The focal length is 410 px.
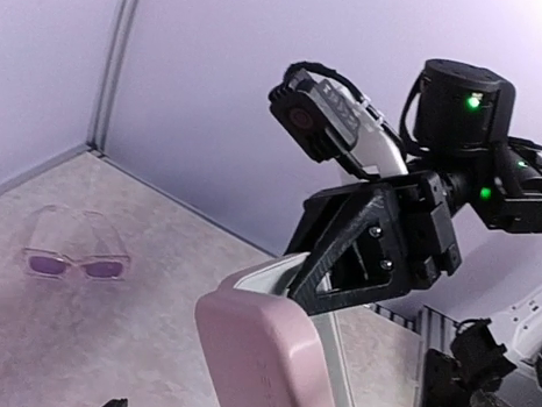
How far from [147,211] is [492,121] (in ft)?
1.809

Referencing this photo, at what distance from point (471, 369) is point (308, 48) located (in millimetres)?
521

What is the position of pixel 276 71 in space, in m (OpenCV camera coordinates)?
(0.007, -0.215, 0.647)

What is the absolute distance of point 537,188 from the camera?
27.1cm

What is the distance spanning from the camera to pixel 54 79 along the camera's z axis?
609 millimetres

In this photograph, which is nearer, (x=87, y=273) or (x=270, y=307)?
(x=270, y=307)

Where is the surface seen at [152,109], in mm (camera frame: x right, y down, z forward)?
(-228, -180, 758)

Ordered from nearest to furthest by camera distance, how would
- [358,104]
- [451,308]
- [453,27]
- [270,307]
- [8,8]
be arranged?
[270,307], [358,104], [8,8], [453,27], [451,308]

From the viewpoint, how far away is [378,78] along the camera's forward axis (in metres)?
0.596

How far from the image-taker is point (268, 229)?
30.39 inches

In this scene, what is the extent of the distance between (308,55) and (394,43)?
0.446 feet

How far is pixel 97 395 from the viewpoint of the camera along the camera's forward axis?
38.0cm

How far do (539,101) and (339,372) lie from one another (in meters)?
0.538

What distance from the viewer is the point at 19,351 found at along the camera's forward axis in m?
0.379

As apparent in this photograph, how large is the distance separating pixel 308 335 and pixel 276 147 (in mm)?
600

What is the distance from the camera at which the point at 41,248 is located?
51.0 centimetres

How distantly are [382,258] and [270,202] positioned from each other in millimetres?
527

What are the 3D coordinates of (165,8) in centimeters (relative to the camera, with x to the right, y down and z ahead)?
(-19.1, -34.9, 66.7)

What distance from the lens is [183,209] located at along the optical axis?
0.710 metres

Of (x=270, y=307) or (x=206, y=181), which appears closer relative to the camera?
(x=270, y=307)

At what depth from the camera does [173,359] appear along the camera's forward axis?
1.497 ft

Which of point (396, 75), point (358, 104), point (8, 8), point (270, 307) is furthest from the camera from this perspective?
point (396, 75)

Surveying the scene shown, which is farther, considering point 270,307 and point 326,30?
point 326,30
